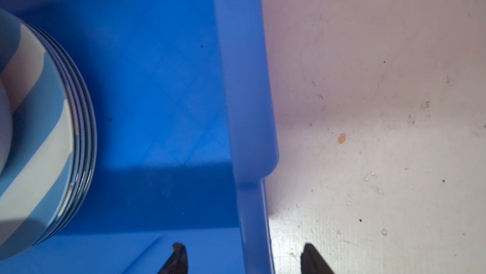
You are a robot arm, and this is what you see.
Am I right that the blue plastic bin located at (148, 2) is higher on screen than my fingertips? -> Yes.
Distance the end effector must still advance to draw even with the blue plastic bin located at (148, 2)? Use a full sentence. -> The axial distance from the jaws to the blue plastic bin is 166 millimeters.
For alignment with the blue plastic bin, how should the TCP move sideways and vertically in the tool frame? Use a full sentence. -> The end effector points straight at the blue plastic bin after shifting 84 millimeters to the left and 92 millimeters up.
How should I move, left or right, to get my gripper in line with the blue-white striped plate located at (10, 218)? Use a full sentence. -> Aligning the TCP with the blue-white striped plate located at (10, 218) requires a shift to the left.
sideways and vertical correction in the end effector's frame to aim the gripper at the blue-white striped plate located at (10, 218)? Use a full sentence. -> The in-plane displacement from the gripper axis to the blue-white striped plate located at (10, 218) amounts to 195 millimeters to the left and 59 millimeters down.
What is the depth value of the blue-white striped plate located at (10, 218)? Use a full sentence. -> The z-distance from the camera to the blue-white striped plate located at (10, 218) is 188 millimeters.
